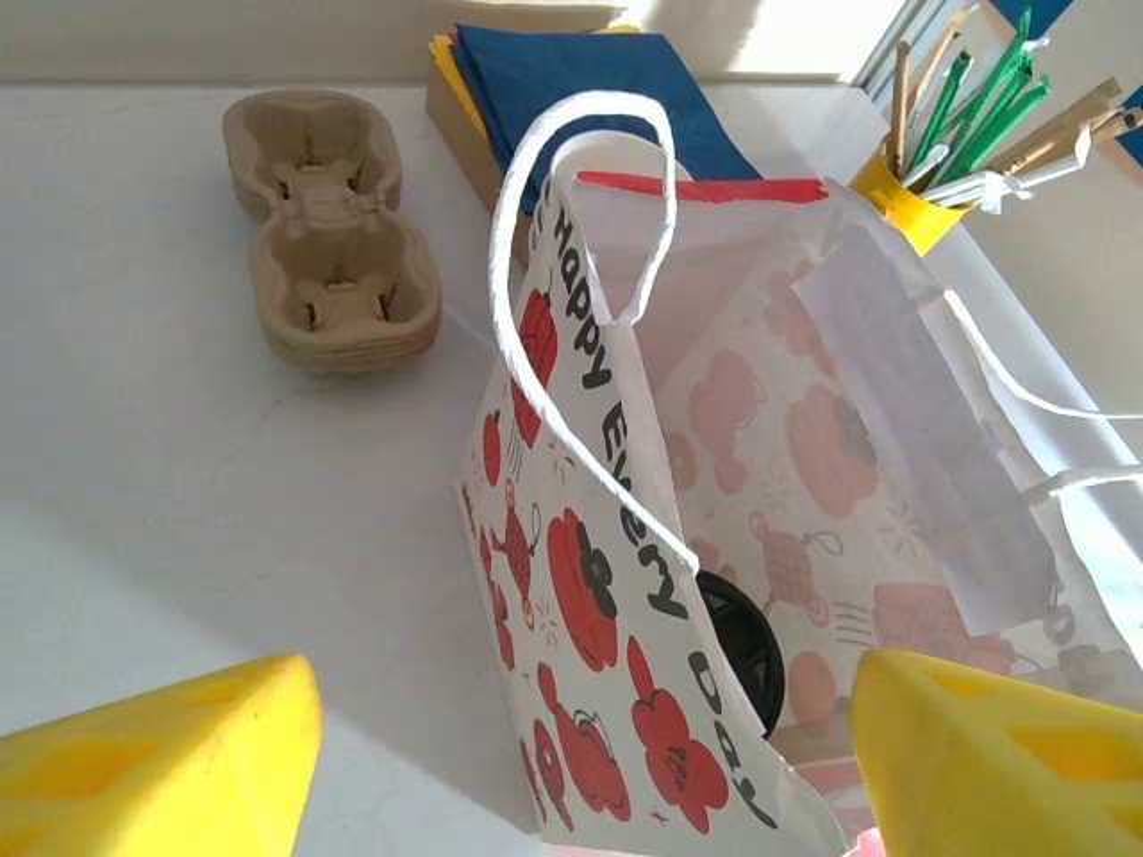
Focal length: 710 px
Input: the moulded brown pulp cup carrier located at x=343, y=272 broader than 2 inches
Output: yep
